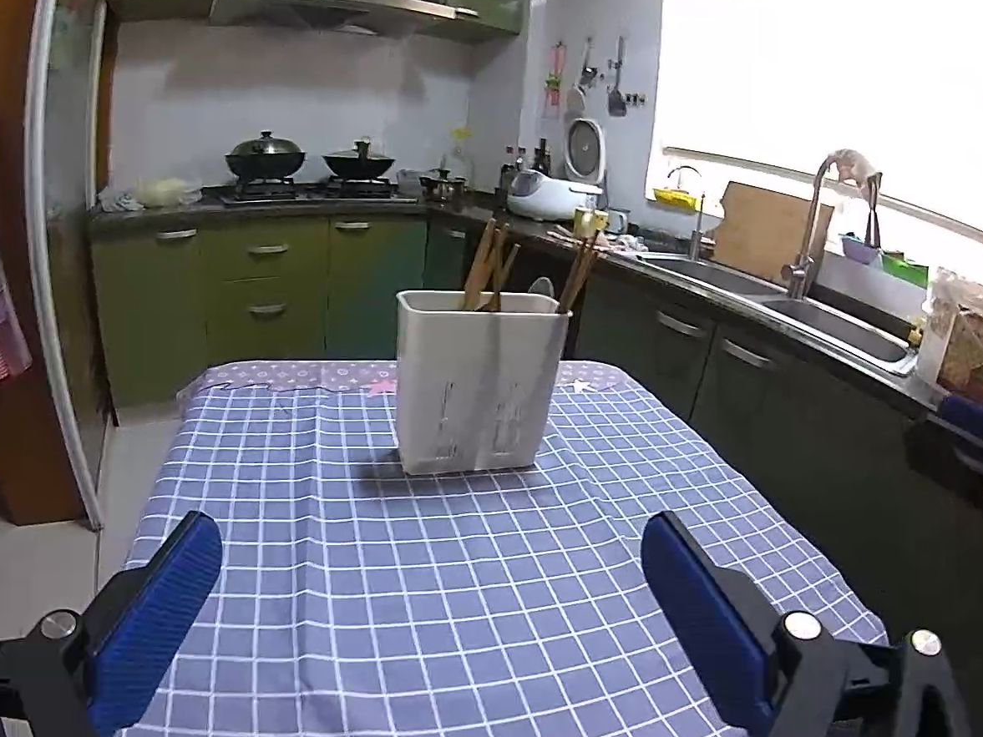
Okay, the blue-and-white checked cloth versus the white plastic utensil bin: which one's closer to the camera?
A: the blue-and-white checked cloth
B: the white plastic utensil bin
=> A
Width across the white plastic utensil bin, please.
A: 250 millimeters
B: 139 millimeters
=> B
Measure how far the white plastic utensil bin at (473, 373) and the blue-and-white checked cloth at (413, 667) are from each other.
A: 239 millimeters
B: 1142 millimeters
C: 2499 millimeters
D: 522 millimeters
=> A
